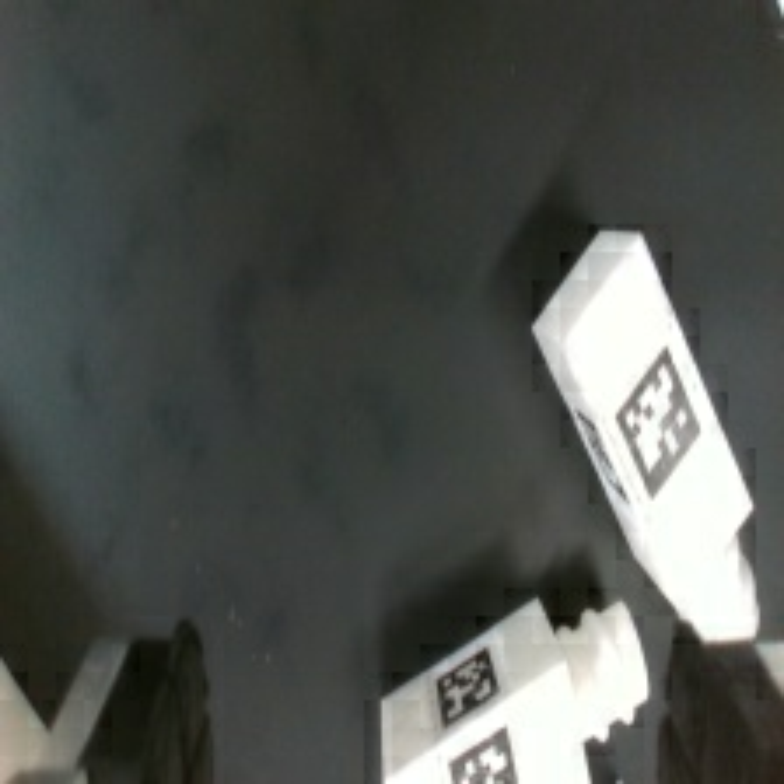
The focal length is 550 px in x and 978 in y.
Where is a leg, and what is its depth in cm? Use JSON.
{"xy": [519, 687], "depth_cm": 17.9}
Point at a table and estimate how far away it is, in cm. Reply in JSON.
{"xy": [246, 316], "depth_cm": 19.2}
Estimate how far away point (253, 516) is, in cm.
19.8
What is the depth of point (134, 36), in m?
0.18
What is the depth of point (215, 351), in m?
0.19
